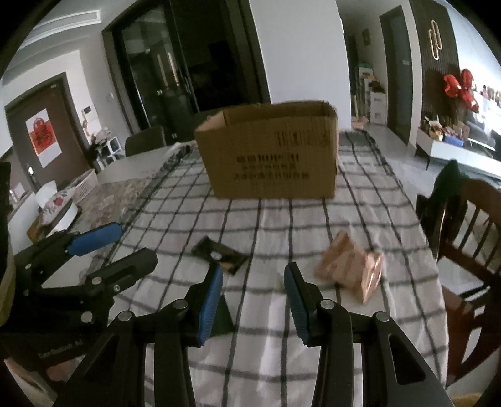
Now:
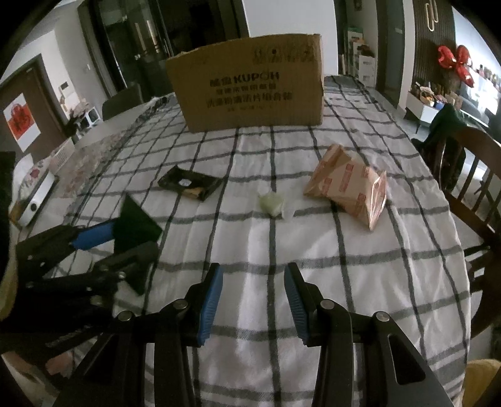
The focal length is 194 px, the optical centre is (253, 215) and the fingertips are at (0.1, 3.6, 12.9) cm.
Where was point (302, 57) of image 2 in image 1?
[320, 140]
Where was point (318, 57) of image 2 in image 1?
[334, 140]
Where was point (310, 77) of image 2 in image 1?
[326, 159]
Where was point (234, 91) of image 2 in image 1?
[258, 169]
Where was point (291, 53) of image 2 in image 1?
[310, 137]
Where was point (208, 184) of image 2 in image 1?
[237, 260]
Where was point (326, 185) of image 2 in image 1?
[332, 270]
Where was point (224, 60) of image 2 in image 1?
[249, 140]
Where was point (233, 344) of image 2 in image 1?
[254, 384]
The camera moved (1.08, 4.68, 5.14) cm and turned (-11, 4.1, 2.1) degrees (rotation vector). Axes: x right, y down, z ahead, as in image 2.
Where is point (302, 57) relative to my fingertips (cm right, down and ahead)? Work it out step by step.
Same point in image 1: (320, 140)
Lens distortion: too large to triangulate
Estimated depth ≈ 18.2 cm
Right of the camera ≈ 6.4 cm
Down from the camera ≈ -20.6 cm
Offset = (right, down, depth) - fingertips = (6.4, -20.6, 18.2) - (0.1, 3.6, 12.9) = (6.3, -24.2, 5.3) cm
Between the fingers? no
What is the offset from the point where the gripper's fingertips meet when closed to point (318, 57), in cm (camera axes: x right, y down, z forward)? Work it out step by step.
Same point in image 1: (334, 140)
Lens distortion: too large to triangulate
Estimated depth ≈ 17.7 cm
Right of the camera ≈ 8.5 cm
Down from the camera ≈ -20.6 cm
Offset = (right, down, depth) - fingertips = (8.5, -20.6, 17.7) - (0.1, 3.6, 12.9) = (8.4, -24.2, 4.8) cm
Between the fingers? no
